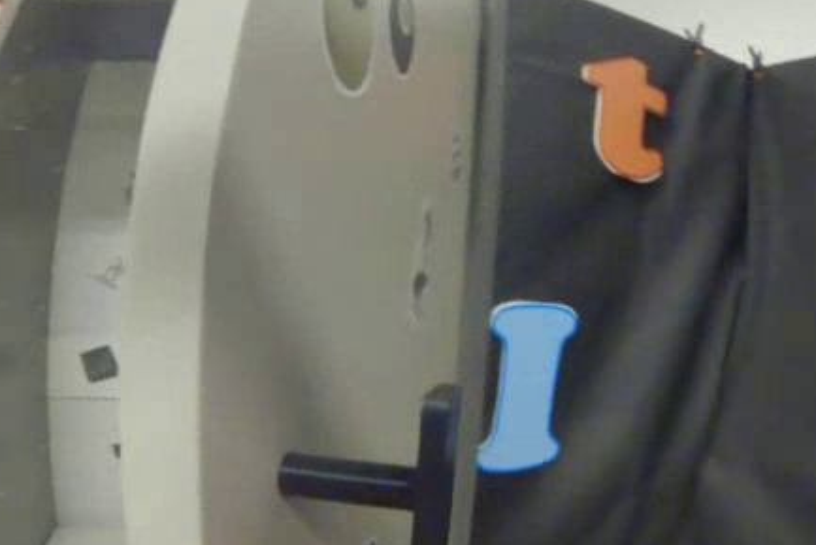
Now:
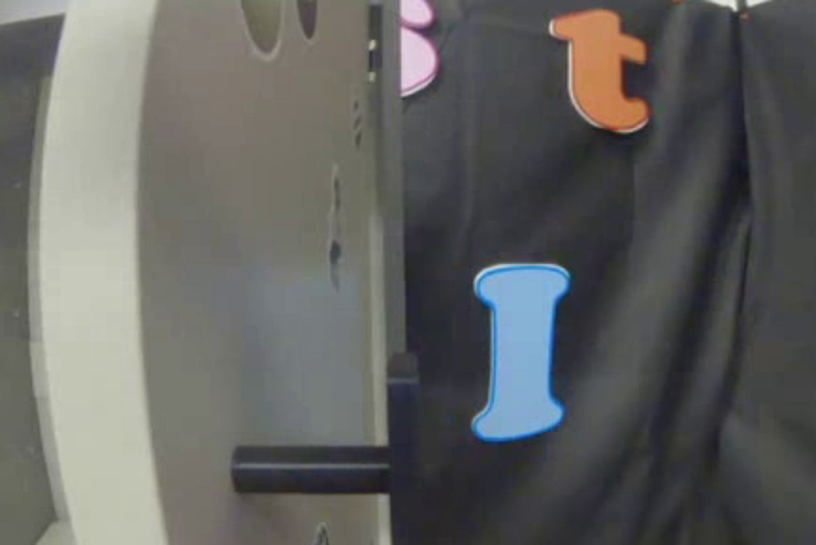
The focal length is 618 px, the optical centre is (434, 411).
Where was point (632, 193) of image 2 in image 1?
[639, 241]
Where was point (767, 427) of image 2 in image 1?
[745, 471]
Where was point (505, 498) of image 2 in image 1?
[498, 529]
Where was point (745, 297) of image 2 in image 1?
[733, 346]
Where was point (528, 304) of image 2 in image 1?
[537, 341]
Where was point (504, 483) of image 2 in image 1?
[498, 514]
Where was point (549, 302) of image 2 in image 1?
[557, 341]
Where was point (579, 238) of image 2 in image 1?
[588, 281]
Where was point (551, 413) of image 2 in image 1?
[548, 449]
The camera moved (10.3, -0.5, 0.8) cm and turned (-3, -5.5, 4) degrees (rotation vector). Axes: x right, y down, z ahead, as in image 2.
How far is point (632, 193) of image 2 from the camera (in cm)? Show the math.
Same point in image 1: (639, 241)
Lens distortion: too large to triangulate
Depth by eye ≈ 103.6 cm
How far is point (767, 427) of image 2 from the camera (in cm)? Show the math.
Same point in image 1: (745, 471)
Lens distortion: too large to triangulate
Depth by eye ≈ 108.0 cm
